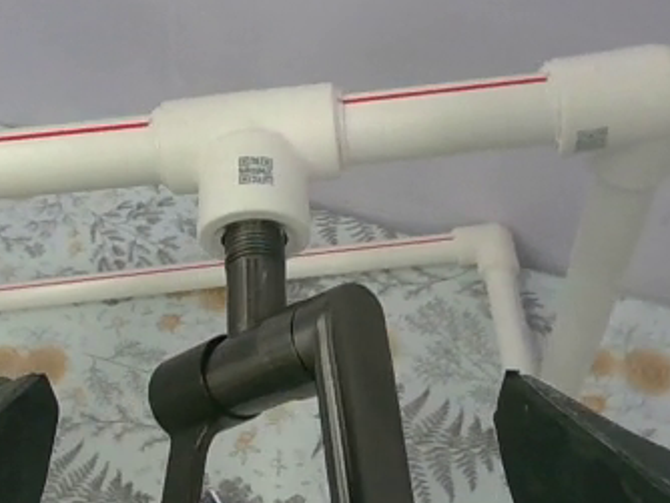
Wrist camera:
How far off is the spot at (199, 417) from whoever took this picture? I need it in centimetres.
About 23.5 centimetres.
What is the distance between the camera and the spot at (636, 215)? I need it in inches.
About 12.2 inches.
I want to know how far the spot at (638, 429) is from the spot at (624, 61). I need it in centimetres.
About 41.0 centimetres.
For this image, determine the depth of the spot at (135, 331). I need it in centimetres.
About 68.5 centimetres.
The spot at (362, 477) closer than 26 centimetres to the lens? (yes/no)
Yes.
